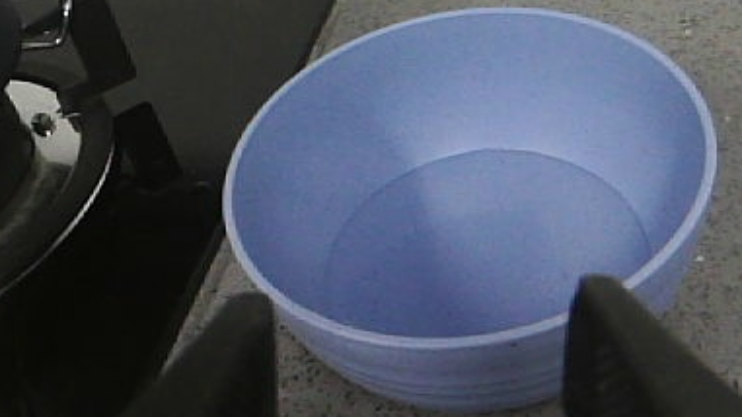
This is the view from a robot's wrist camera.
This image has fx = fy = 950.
Does the photo show a light-blue bowl? (Y/N)
Y
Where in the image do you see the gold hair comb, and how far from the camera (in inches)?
I can't see the gold hair comb here.
